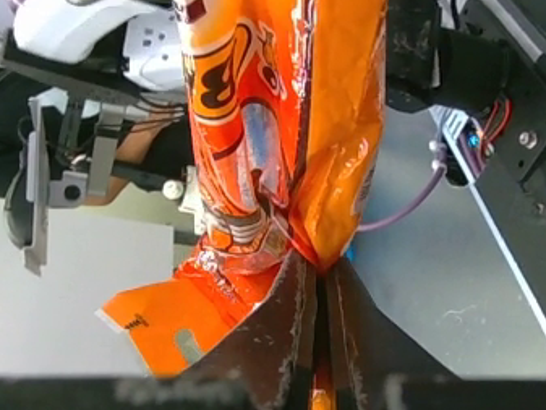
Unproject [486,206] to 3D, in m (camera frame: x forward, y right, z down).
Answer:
(0.513, 0.177, 0.001)

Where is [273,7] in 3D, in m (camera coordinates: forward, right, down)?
(0.109, 0.000, -0.034)

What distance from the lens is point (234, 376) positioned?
7.8 centimetres

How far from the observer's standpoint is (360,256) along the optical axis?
29.08 inches

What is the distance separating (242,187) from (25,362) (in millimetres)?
2331

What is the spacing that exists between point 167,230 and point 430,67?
8.265 feet

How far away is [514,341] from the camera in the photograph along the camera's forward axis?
457 millimetres

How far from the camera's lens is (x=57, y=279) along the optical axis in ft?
8.238

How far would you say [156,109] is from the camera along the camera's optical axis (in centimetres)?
84.1

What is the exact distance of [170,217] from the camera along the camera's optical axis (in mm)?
3035

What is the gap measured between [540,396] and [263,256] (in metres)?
0.115

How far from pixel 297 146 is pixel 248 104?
0.013 m

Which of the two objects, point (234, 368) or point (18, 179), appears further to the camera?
point (18, 179)

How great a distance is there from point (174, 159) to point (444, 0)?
0.957 meters

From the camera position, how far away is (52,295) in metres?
2.450

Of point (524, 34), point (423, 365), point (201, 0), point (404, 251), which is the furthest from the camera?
point (404, 251)

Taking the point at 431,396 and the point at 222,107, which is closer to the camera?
the point at 431,396

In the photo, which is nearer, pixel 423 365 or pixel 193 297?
pixel 423 365

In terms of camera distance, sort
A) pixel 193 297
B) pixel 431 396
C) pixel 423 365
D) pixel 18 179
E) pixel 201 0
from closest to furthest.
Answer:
pixel 431 396 → pixel 423 365 → pixel 201 0 → pixel 193 297 → pixel 18 179

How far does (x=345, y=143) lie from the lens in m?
0.119

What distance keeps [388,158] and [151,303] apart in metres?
0.576

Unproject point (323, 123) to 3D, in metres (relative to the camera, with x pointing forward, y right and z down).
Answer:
(0.116, 0.009, -0.015)

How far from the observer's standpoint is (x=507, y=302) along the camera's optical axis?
1.547 ft
